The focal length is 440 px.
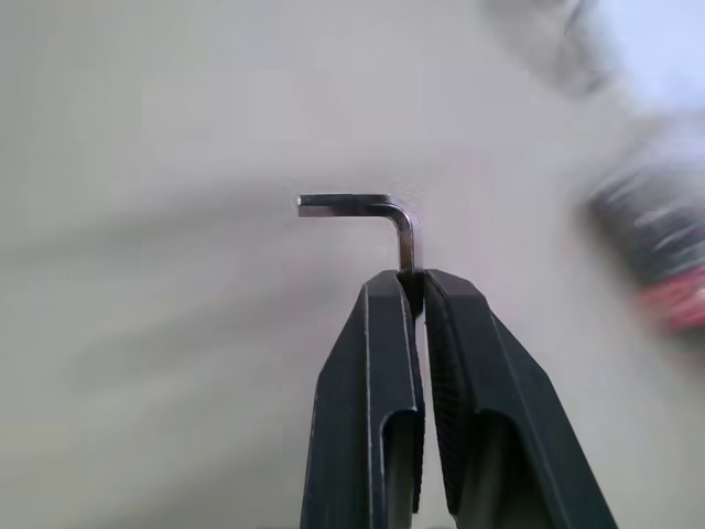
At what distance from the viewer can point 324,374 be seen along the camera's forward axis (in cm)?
6.6

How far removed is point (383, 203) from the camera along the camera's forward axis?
0.10 m

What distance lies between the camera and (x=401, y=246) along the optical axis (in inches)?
3.94

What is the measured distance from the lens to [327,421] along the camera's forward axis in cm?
6.0

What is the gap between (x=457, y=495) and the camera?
0.07 m

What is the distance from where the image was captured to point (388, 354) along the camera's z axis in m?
0.07

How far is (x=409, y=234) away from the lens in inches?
3.96

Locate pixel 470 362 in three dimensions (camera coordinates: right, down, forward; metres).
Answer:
(0.019, 0.015, 0.066)

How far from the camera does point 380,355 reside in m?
0.07

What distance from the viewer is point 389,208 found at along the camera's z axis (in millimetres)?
102
